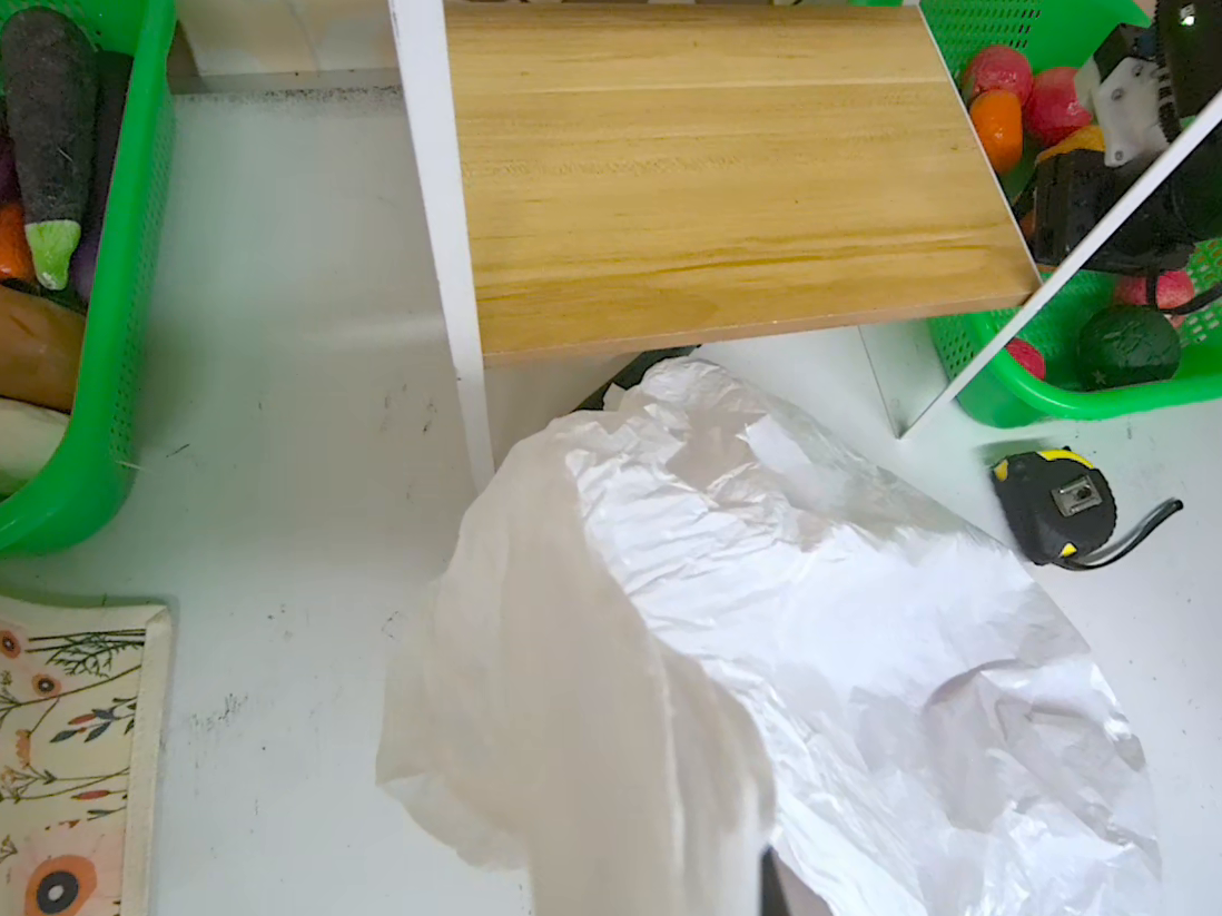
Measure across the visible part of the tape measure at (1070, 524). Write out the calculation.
True size ≈ 7.0 cm
Opposite edges: (1052, 564), (1096, 468)
Size in the image = √((1096 - 1052)² + (564 - 468)²) = 106 px
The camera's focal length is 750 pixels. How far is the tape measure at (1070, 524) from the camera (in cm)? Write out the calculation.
Distance from the camera = focal length × true size / size in the image = 750 × 7.0 / 106 = 49.5 cm
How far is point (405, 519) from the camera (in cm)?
43.9
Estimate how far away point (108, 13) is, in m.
0.460
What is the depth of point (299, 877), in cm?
36.3
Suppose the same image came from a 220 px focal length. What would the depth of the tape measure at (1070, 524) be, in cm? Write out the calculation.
Distance from the camera = focal length × true size / size in the image = 220 × 7.0 / 106 = 14.5 cm
